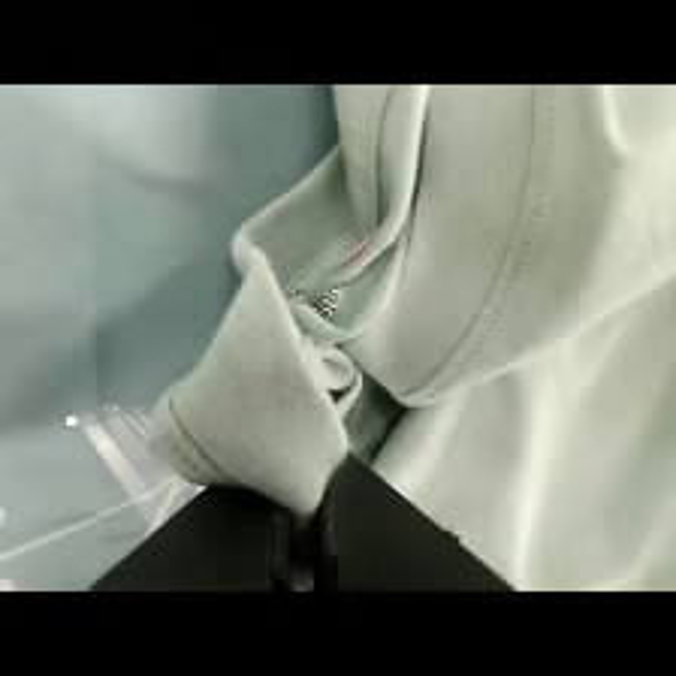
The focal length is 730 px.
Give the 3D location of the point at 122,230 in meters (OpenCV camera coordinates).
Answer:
(-0.037, -0.023, 0.141)

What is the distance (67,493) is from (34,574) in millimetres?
21

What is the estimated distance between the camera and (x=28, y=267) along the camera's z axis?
0.431ft

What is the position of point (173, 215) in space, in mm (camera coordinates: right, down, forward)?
(-29, -27, 147)

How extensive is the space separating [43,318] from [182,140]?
43 mm

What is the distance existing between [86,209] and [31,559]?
0.080 m

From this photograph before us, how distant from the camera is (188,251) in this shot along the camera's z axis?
0.152m

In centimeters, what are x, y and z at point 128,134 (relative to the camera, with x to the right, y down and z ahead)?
(-3.4, -4.0, 13.3)

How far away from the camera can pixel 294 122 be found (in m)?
0.157

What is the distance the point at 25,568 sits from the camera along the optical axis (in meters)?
0.160

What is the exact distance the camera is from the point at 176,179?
144 millimetres

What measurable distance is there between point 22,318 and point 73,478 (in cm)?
4.1

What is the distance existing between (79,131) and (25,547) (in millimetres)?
90

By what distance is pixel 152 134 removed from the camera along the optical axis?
13.6cm

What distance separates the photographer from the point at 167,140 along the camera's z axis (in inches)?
5.47

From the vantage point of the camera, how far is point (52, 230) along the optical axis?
13.2 cm

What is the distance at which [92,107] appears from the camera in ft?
0.415
